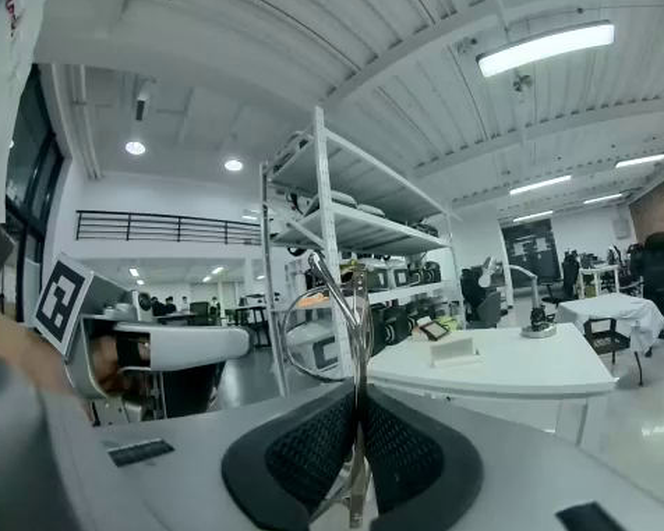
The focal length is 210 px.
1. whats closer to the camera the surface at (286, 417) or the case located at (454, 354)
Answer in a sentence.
The surface at (286, 417) is nearer.
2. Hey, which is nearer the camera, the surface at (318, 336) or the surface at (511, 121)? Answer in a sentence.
The closer one is the surface at (318, 336).
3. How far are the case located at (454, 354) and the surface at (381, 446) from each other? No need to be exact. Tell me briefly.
Best guess: 71 centimeters.
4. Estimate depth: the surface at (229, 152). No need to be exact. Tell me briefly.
Roughly 372 centimeters from the viewpoint.
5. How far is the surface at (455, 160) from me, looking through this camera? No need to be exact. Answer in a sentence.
That's 258 centimeters.
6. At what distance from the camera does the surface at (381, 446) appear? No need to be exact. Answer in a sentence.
The surface at (381, 446) sits about 8 centimeters away.
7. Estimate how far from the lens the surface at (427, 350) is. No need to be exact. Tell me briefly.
78 centimeters, roughly.
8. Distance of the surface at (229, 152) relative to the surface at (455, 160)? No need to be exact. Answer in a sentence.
I get 400 centimeters.
